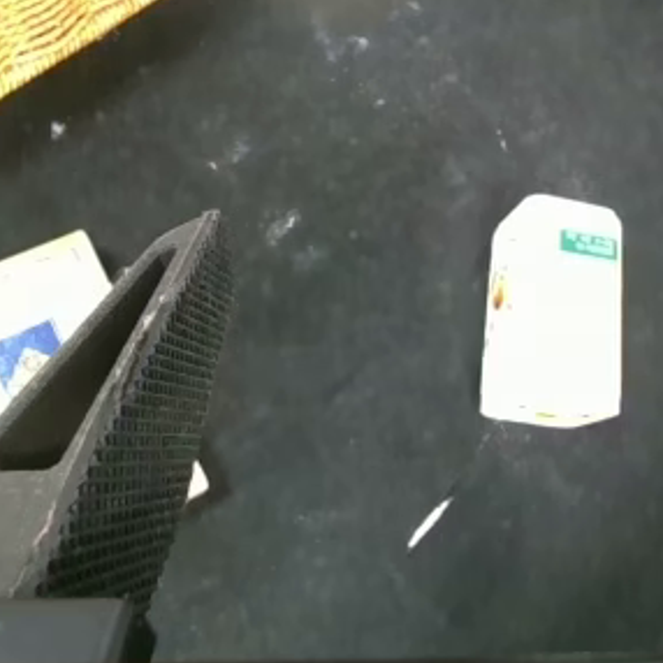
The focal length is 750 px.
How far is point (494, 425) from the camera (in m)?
0.290
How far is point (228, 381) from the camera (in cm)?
26.7
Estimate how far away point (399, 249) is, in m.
0.303
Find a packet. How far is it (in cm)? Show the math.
Pixel: (557, 311)
Edge pixels: (487, 307), (621, 316)
Apparent size = √((621 - 487)² + (316 - 307)²) = 134 px
Physical size ≈ 5.1 cm
Depth = focal length · physical size / apparent size = 750 · 5.1 / 134 = 28.5 cm
